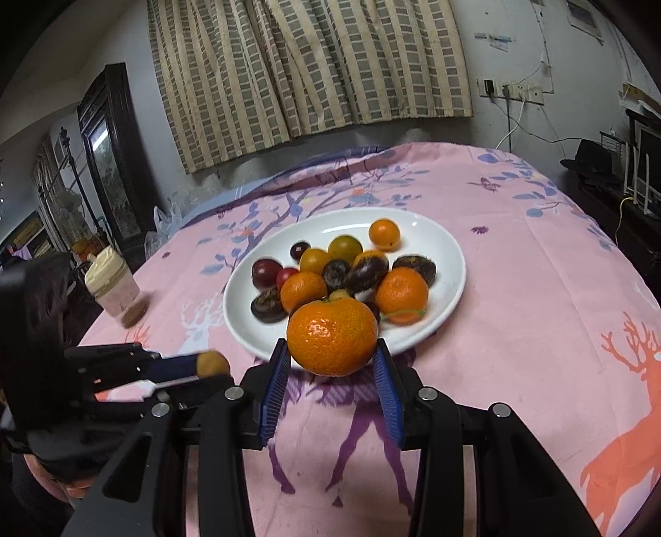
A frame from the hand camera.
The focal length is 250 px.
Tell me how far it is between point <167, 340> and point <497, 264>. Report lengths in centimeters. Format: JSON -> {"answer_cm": 41.2}
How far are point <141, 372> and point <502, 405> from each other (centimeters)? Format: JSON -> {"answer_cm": 21.0}
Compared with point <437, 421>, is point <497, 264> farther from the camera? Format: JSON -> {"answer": true}
